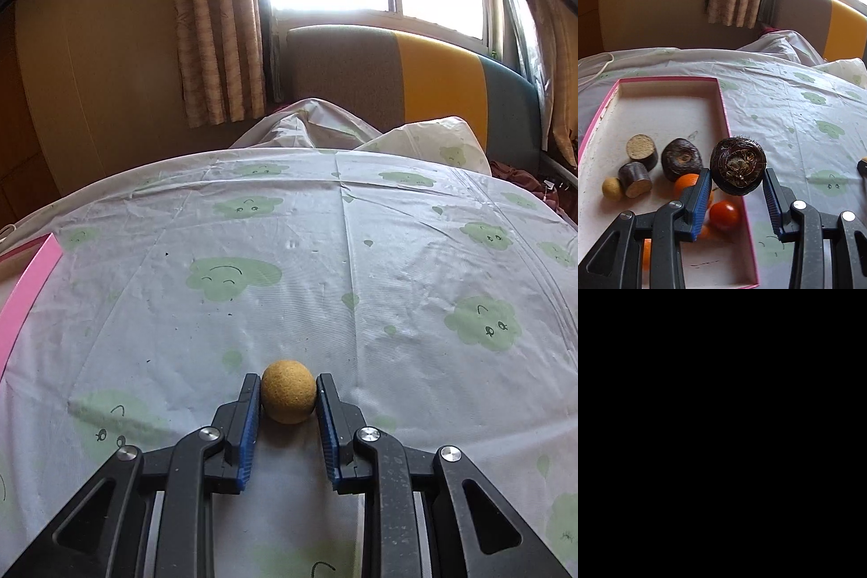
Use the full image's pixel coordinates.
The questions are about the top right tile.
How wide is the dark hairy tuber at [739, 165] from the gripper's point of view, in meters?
0.038 m.
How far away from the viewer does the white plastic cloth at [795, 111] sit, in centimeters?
31.0 cm.
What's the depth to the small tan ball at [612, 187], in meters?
0.126 m.
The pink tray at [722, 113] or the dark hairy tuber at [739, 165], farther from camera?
The pink tray.
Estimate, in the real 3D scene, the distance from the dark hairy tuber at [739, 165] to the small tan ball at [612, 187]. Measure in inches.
5.1 in.
